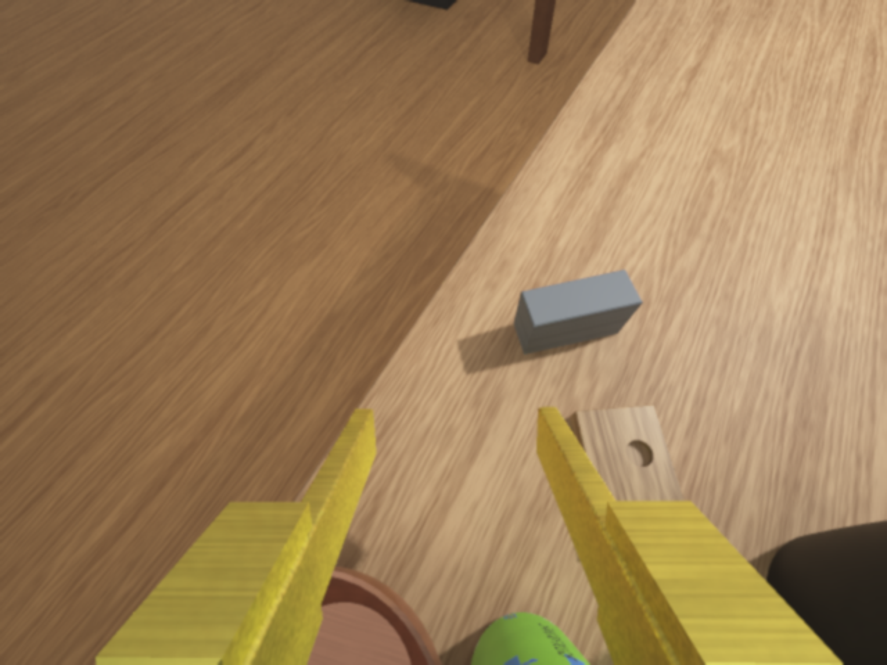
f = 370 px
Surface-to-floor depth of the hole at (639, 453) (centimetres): 0.5
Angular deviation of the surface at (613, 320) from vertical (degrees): 0
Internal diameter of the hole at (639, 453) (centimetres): 1.4
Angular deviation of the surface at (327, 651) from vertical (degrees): 90
